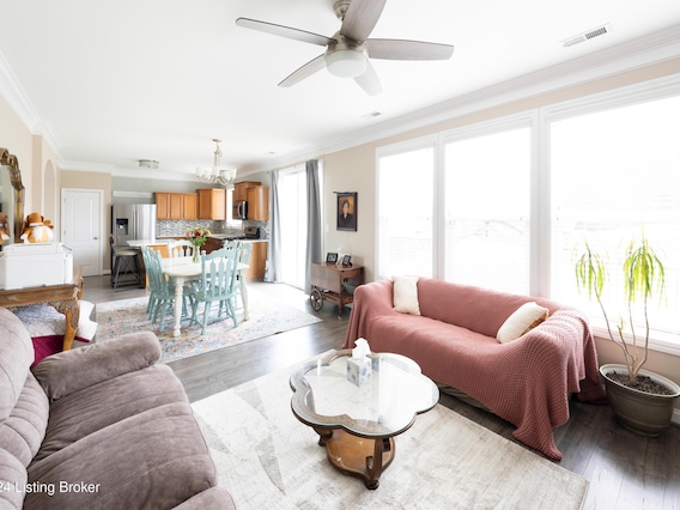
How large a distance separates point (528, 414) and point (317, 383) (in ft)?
4.30

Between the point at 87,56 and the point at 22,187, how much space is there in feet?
6.25

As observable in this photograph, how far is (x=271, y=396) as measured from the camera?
2.44m

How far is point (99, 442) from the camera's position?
1.20 meters

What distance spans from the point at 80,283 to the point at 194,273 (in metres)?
1.14

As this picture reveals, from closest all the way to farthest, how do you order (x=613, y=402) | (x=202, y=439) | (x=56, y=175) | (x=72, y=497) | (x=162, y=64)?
(x=72, y=497), (x=202, y=439), (x=613, y=402), (x=162, y=64), (x=56, y=175)

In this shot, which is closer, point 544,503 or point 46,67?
point 544,503

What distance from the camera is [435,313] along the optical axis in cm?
313

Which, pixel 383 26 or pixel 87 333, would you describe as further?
pixel 87 333

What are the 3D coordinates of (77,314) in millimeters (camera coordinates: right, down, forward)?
(-2202, 500, 2717)

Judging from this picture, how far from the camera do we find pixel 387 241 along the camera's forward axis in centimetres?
424

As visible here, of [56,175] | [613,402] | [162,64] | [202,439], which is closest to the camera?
[202,439]

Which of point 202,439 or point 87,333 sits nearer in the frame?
point 202,439

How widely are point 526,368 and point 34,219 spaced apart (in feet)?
15.7

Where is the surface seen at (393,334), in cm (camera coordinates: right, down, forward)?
(49, 71, 278)

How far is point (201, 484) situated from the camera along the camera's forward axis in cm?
104

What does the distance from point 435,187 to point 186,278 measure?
3128mm

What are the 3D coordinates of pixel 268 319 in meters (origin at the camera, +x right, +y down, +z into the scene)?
(-0.95, 0.87, 4.29)

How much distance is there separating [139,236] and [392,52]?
25.3 ft

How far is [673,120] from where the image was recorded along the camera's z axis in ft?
6.82

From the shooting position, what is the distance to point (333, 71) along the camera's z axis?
73.6 inches

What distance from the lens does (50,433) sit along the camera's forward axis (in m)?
1.35

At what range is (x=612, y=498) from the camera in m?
1.53
